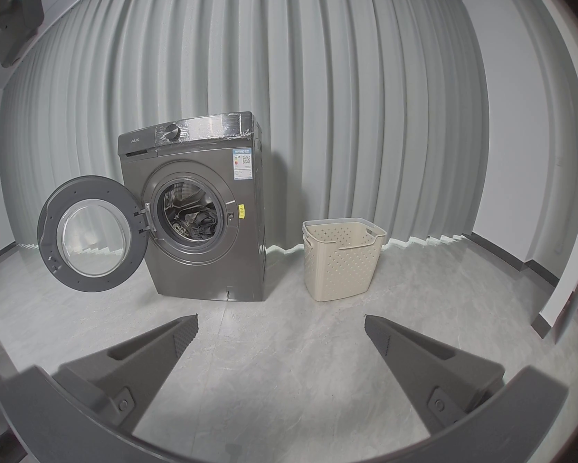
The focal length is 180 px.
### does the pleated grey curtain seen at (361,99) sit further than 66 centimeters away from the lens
yep

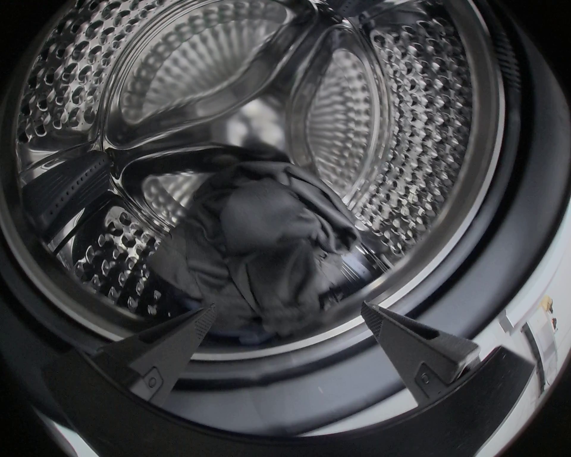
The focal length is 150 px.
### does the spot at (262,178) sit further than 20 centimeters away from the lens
nope

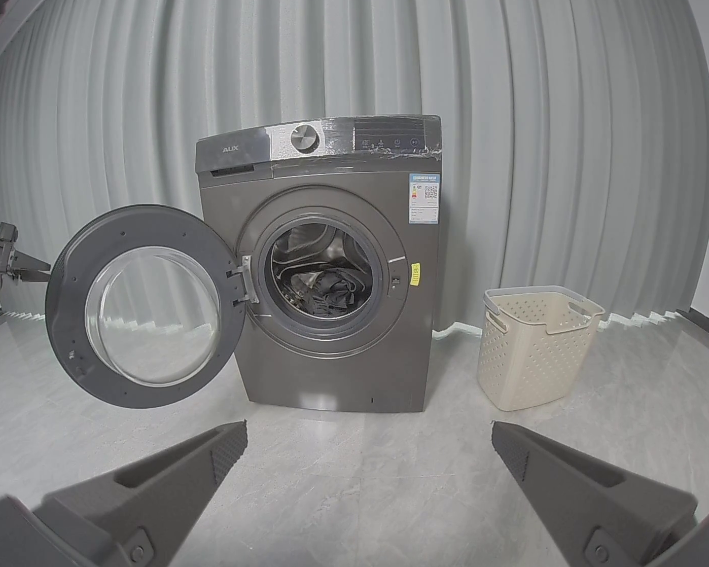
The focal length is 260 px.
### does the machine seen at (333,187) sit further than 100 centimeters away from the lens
nope

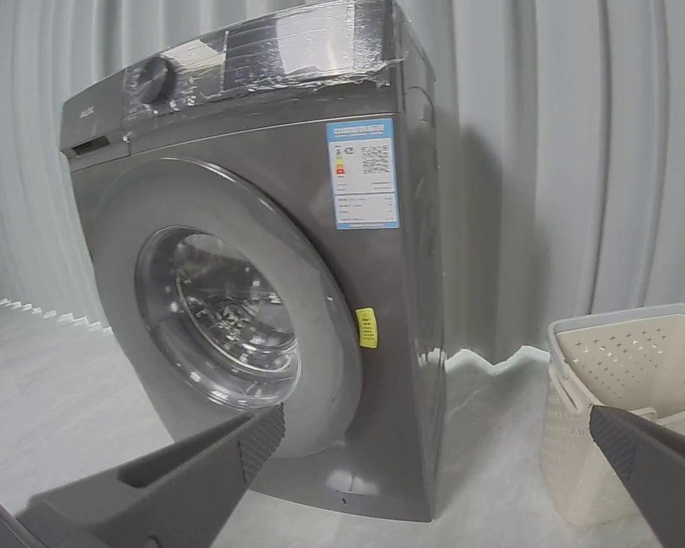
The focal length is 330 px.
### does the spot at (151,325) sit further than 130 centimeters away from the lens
nope

